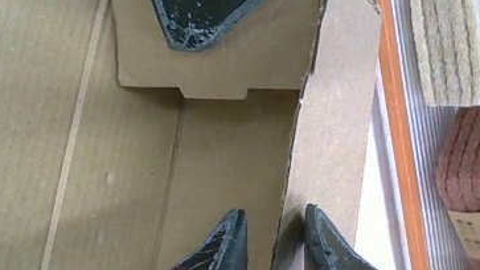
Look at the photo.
Operator: whats the distance to the box at pixel (x=39, y=185) from the gripper fingers
Answer in inches. No need to be exact.
Robot: 3
